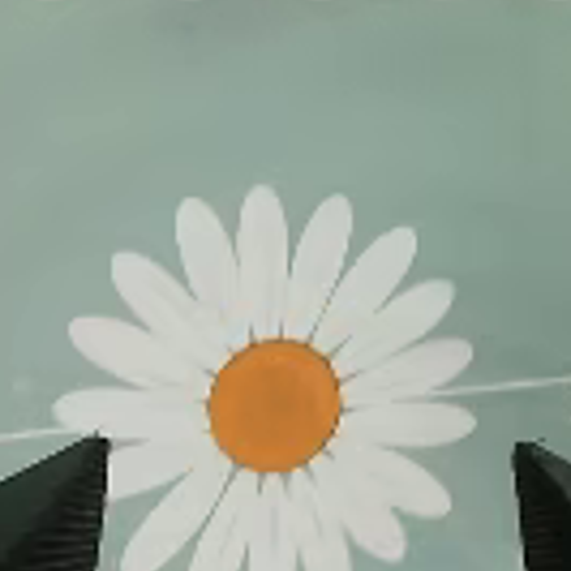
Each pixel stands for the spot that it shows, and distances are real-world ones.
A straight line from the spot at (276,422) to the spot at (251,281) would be 4.0 centimeters long.
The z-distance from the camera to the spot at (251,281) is 28.0 centimeters.
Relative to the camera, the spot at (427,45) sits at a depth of 28.5 centimeters.
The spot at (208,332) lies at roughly 27.8 centimeters from the camera.
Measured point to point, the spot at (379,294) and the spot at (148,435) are 7.5 centimeters apart.
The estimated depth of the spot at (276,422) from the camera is 28.5 centimeters.
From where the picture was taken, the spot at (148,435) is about 27.8 centimeters away.
